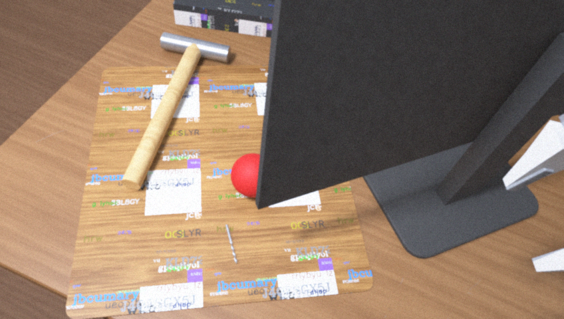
more distant of the monitor at pixel (410, 107) / the point at (106, 69)	the point at (106, 69)
camera-to-box at pixel (227, 15) distance	71.2 centimetres
the hammer at pixel (170, 100) range from camera	60.4 centimetres
the point at (241, 165) depth	52.1 centimetres
the point at (108, 129) depth from viewpoint	59.5 centimetres
